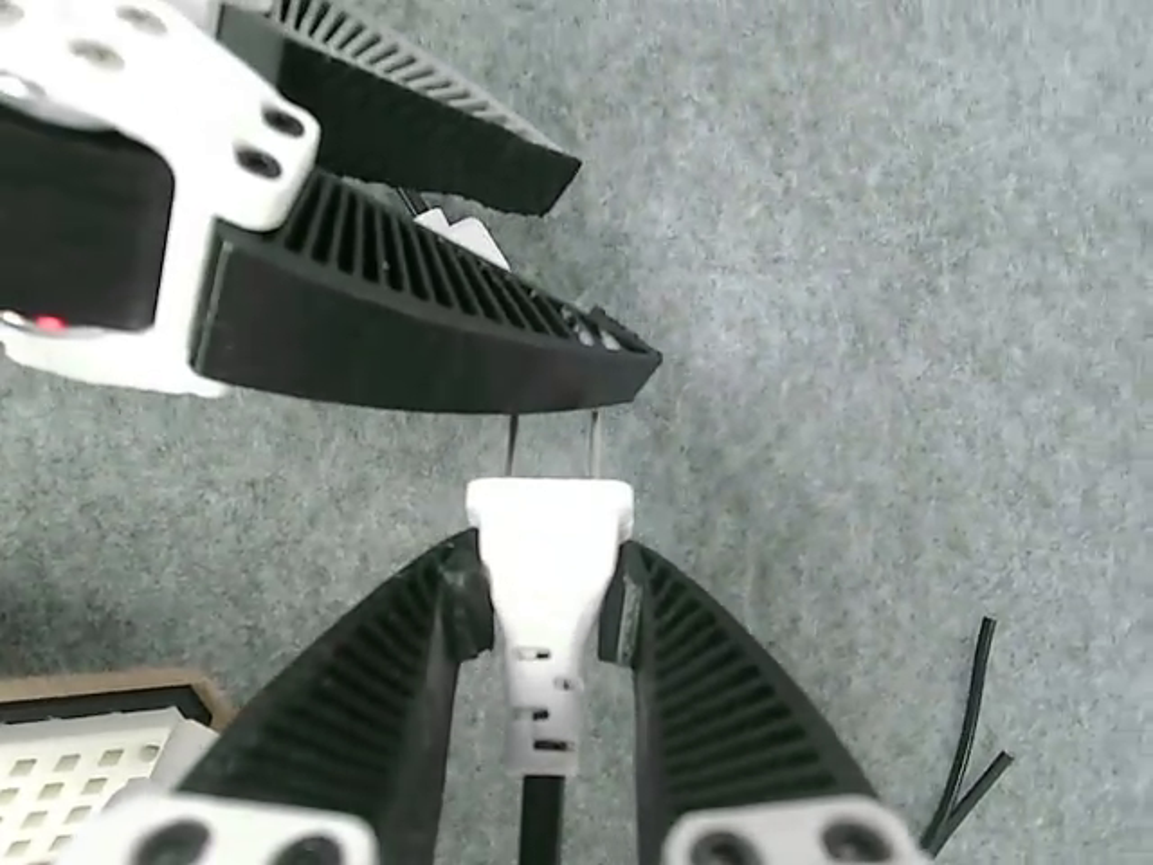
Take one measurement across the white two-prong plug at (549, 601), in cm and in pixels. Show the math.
Real span ~ 4.7 cm
Opposite edges: (549, 478), (549, 772)
Apparent span = 772 - 478 = 294 px
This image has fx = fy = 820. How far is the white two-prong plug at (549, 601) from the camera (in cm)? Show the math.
Distance from the camera = focal length * real span / apparent span = 820 * 4.7 / 294 = 13.1 cm
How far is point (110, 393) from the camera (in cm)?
24.5
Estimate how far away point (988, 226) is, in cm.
33.5
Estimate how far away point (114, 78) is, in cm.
8.8
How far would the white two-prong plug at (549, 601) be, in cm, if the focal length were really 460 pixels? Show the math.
Distance from the camera = focal length * real span / apparent span = 460 * 4.7 / 294 = 7.4 cm
